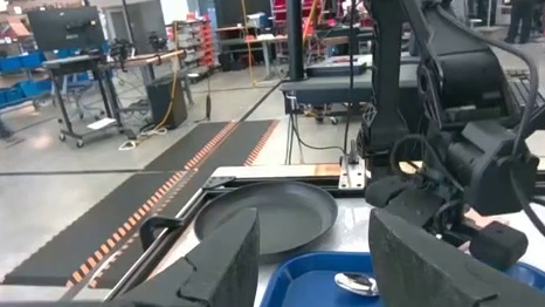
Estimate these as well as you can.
**Question:** Please give distance of the spot at (41,239) from the spot at (452,166). Use m.
**Answer:** 2.94 m

**Question:** Work out how far the spot at (452,166) is from the camera's viewpoint. Use m.
**Answer:** 0.38 m

**Question:** I'd like the distance from the camera to the spot at (208,31). Use m.
**Answer:** 5.79 m

**Question:** The spot at (92,122) vs the spot at (350,263): is the first one farther from the camera?
**Answer:** Yep

**Question:** In terms of depth, which comes first from the camera: the spot at (179,5) or the spot at (41,239)?
**Answer:** The spot at (41,239)

